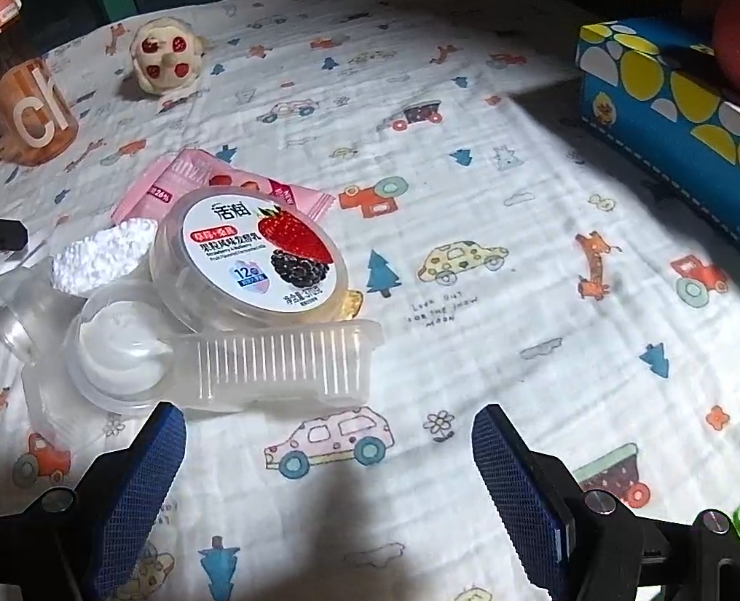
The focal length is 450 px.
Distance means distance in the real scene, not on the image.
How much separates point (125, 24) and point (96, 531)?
2.142 ft

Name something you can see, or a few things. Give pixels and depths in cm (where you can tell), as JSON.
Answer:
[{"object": "small plush toy", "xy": [167, 57], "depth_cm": 36.7}, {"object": "orange water bottle", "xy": [16, 77]}, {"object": "wrapper", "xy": [209, 182]}, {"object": "patterned cloth", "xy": [471, 230], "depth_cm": 24.9}, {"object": "ribbed clear tray", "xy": [274, 364]}, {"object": "yogurt cup", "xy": [249, 259], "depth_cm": 18.5}]

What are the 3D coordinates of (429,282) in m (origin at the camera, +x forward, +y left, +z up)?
(0.230, -0.031, 0.009)

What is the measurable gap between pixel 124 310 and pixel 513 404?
18.2 cm

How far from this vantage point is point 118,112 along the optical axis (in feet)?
1.339

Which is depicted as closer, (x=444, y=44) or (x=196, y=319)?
(x=196, y=319)

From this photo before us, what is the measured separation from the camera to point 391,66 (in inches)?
15.22

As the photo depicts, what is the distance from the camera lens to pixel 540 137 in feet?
0.975

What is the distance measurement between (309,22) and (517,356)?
50.5cm

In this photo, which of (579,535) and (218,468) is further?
(218,468)

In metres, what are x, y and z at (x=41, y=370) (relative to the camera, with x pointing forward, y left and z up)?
(0.214, 0.195, -0.044)

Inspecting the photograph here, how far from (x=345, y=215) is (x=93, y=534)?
0.229m

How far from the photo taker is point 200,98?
0.392m

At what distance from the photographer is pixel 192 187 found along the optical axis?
264 millimetres

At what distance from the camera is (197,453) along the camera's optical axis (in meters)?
0.183

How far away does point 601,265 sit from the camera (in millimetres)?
222

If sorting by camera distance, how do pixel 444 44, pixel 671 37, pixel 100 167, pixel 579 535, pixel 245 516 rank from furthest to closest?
pixel 444 44
pixel 100 167
pixel 671 37
pixel 245 516
pixel 579 535

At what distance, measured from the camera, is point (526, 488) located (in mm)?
84
